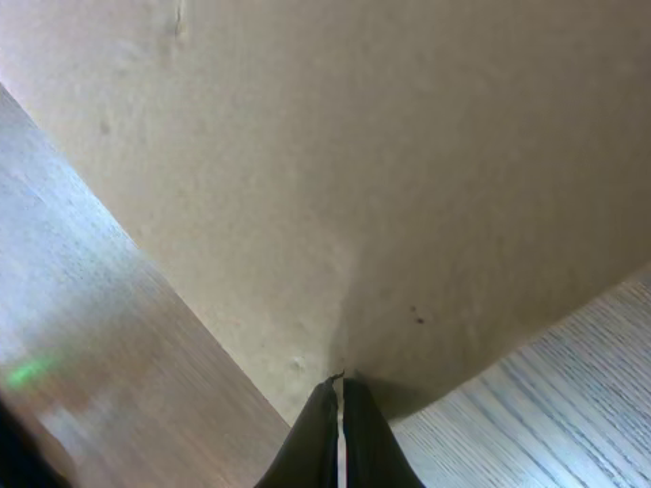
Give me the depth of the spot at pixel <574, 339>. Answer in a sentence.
Measured from the camera, the spot at pixel <574, 339> is 0.169 metres away.
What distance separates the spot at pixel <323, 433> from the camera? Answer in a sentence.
The spot at pixel <323, 433> is at a depth of 0.070 metres.
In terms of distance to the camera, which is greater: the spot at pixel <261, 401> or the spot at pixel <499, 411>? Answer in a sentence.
Between the spot at pixel <499, 411> and the spot at pixel <261, 401>, the one that lies farther from the camera is the spot at pixel <261, 401>.
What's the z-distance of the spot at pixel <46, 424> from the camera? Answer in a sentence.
The estimated depth of the spot at pixel <46, 424> from the camera is 0.357 metres.
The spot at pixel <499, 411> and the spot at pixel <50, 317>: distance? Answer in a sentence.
The spot at pixel <499, 411> and the spot at pixel <50, 317> are 0.301 metres apart.
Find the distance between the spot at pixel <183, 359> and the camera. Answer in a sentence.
The camera's distance to the spot at pixel <183, 359> comes out to 0.268 metres.
